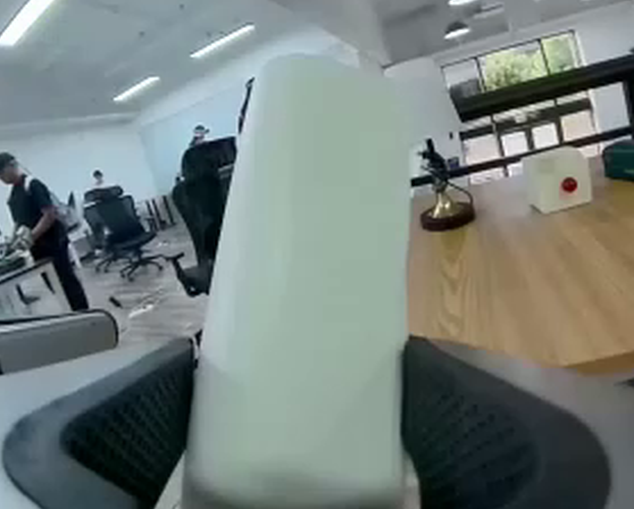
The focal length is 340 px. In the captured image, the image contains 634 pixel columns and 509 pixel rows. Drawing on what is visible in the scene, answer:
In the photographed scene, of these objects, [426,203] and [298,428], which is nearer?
[298,428]

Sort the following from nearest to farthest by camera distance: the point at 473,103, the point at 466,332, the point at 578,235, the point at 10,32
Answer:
the point at 466,332 → the point at 578,235 → the point at 473,103 → the point at 10,32

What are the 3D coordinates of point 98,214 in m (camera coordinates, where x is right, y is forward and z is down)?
(-3.024, 4.228, -0.452)

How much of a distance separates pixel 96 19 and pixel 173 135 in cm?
241.0

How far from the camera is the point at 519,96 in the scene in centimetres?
89.7

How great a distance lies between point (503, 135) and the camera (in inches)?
238.04

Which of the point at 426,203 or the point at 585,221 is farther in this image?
the point at 426,203

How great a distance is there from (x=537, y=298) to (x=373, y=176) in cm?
43.5

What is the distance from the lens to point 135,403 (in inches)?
2.80

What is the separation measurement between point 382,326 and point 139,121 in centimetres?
723.8

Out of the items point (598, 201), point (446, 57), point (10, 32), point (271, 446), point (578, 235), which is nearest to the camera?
point (271, 446)

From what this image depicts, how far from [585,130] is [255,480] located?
7.49 metres

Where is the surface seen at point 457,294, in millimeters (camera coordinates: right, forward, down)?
(212, 512, 64)

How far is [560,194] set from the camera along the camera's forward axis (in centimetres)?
61.9

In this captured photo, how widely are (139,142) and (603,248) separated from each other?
23.081 feet

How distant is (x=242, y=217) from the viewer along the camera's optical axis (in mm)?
99

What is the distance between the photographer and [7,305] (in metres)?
3.73

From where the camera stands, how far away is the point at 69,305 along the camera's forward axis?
8.574ft

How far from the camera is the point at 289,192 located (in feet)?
0.33

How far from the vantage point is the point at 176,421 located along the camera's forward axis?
9.0 centimetres

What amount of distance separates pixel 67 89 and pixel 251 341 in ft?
22.51

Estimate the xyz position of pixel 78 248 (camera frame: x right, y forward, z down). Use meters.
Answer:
(-3.847, 4.885, 0.050)

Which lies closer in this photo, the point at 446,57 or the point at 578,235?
the point at 578,235
